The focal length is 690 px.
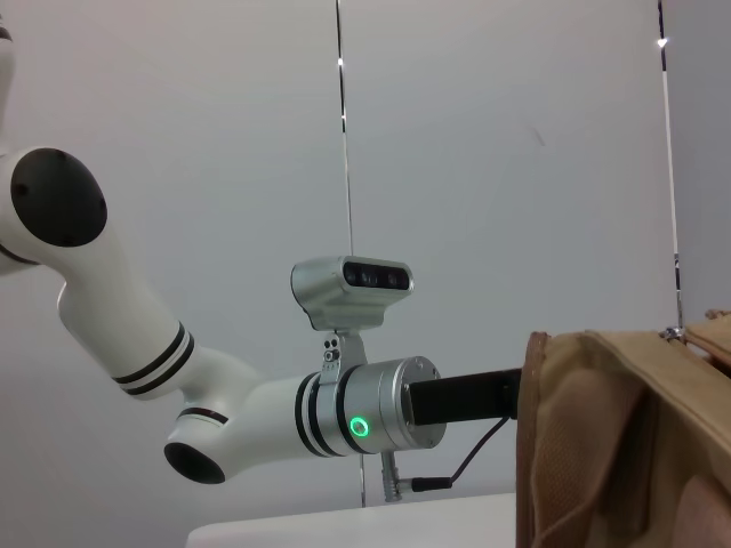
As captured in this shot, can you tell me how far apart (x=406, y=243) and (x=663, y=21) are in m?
0.433

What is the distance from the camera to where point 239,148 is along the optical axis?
0.803 m

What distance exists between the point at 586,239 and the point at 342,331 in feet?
1.552

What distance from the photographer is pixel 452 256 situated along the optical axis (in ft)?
2.731

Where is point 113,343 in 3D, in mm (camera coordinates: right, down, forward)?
(-170, 44, 456)

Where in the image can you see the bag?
(617,446)

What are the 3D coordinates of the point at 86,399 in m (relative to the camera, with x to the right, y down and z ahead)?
(-0.315, 0.136, 0.765)

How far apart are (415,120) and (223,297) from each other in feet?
1.017

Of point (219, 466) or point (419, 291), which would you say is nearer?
point (219, 466)

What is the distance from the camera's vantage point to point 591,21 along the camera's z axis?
2.846 feet

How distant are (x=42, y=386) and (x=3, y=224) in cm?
41.7

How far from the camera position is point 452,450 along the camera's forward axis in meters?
0.825

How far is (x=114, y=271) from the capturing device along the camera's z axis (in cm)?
44.5

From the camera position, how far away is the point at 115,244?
0.446 metres

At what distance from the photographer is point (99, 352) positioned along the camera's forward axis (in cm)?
46.0

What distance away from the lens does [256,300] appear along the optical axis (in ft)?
2.621
